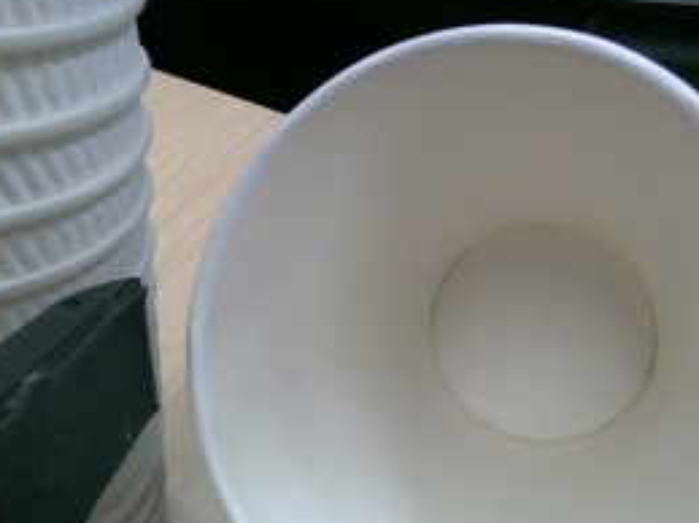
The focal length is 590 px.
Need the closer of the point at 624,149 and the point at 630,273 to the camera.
the point at 624,149
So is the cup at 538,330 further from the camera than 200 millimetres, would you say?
no
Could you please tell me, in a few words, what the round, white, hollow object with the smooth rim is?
An empty paper cup
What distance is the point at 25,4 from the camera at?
approximately 88 millimetres
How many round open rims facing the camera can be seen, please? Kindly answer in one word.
One
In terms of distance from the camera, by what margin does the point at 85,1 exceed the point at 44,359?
approximately 35 millimetres
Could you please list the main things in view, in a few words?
Paper cups, wooden table, dark gripper finger
